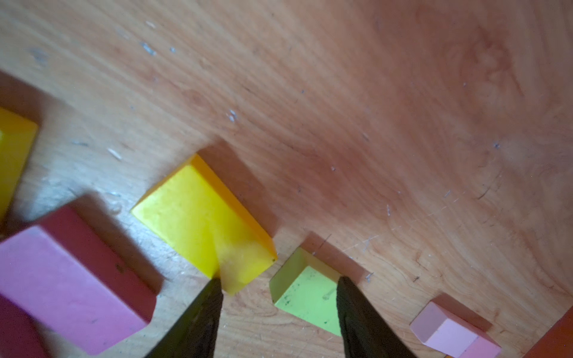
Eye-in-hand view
Left/right offset of the wood block at column 440, row 330 with respect to the end effector? -> 127 mm right
If the gripper were to line up with the green block at column 303, row 284, would it shift left or right? -> Right
fingertips to the magenta block at column 64, row 277 under 41 mm? -> No
How far is the green block at column 303, row 284 beyond where the jaws currently end, along the gripper axis? -> 13 mm
To center the gripper on the yellow block at column 189, row 209, go left or right? -> Left
how much further forward from the jaw tips to the wood block at column 440, row 330 -> 31 mm
